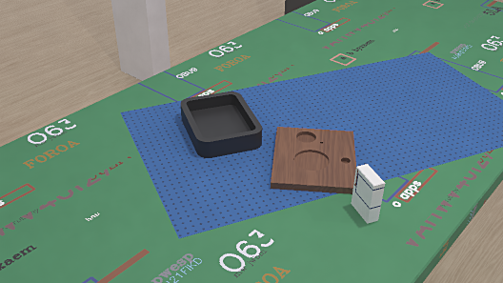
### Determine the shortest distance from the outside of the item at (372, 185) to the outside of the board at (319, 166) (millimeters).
13

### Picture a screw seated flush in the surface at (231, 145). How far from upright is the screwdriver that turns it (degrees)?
90

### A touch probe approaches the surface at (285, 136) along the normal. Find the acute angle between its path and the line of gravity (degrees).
0

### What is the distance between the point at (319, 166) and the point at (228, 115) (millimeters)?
167

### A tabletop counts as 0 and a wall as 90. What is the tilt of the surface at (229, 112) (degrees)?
0

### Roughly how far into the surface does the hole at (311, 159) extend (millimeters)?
4

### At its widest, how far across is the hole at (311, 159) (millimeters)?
45

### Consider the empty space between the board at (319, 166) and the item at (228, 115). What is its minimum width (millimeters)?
18

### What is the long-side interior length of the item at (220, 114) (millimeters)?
101

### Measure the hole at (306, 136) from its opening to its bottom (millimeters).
6

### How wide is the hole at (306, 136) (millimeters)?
27

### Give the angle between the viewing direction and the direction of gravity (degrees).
56

